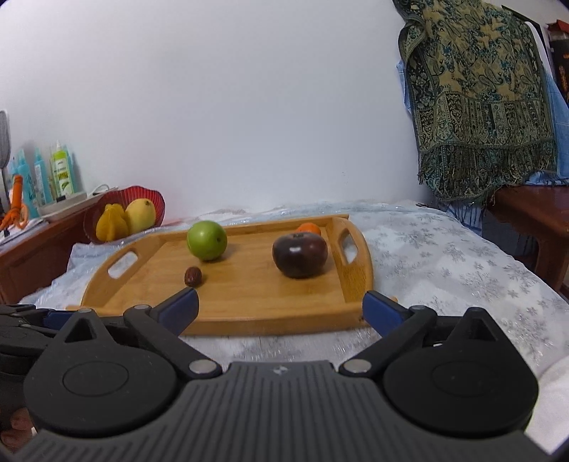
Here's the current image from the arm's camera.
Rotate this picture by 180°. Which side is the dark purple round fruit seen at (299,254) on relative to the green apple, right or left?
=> left
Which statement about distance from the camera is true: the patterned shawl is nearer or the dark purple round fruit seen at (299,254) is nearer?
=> the dark purple round fruit is nearer
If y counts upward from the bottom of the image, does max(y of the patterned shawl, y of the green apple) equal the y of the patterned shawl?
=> yes
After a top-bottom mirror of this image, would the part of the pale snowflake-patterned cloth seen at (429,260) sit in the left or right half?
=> right
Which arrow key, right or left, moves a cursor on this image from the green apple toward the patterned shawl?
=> right
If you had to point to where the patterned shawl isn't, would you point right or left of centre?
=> left
